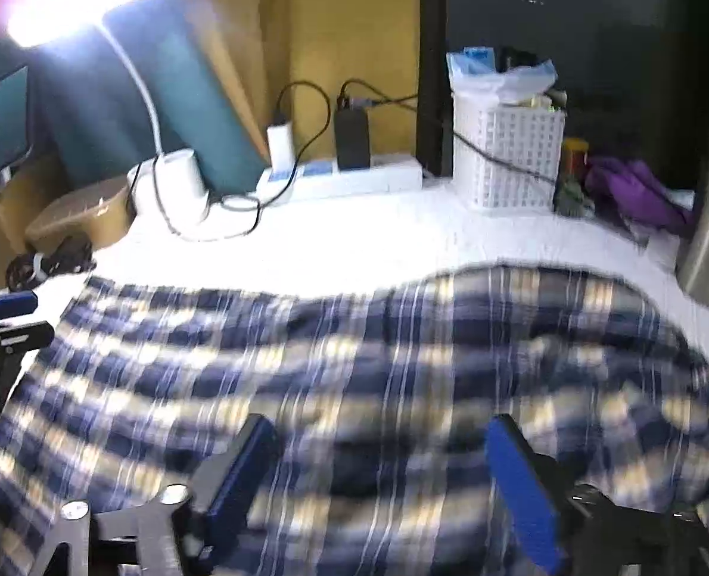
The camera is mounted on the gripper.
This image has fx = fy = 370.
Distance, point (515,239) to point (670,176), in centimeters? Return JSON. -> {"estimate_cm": 36.4}
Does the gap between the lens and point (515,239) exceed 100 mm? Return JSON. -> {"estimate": true}
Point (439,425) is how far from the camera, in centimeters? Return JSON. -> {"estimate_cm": 14.3}
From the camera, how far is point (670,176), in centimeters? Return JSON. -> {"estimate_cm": 38.4}
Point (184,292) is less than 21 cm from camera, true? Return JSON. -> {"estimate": false}
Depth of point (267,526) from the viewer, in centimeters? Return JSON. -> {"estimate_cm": 12.7}
